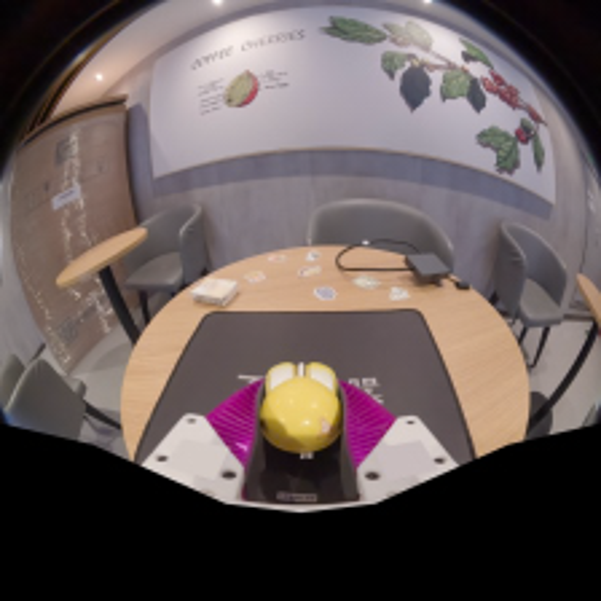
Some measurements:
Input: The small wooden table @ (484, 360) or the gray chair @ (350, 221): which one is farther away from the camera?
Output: The gray chair.
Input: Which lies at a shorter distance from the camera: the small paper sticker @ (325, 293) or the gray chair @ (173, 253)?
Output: The small paper sticker.
